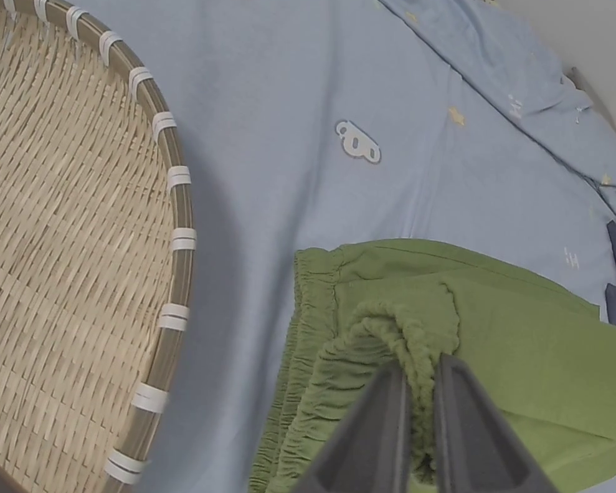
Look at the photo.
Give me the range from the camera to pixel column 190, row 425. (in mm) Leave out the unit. 176
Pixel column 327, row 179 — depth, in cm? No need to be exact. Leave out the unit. 26
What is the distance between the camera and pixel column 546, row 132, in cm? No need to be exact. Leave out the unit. 47
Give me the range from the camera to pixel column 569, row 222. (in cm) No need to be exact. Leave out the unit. 44
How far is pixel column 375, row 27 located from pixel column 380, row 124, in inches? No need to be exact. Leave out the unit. 7
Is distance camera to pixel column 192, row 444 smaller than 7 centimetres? no
